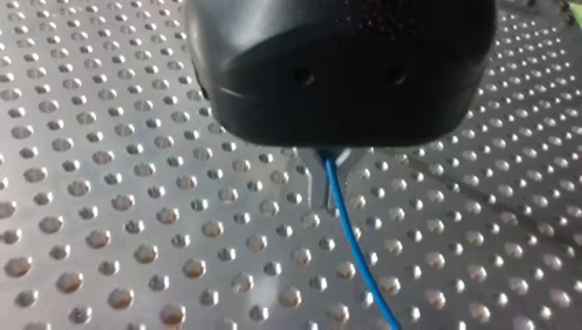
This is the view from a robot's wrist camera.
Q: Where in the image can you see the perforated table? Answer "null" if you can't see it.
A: (139, 206)
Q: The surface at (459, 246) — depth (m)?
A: 0.200
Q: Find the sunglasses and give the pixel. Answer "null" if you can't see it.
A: null
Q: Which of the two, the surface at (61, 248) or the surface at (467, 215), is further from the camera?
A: surface at (467, 215)
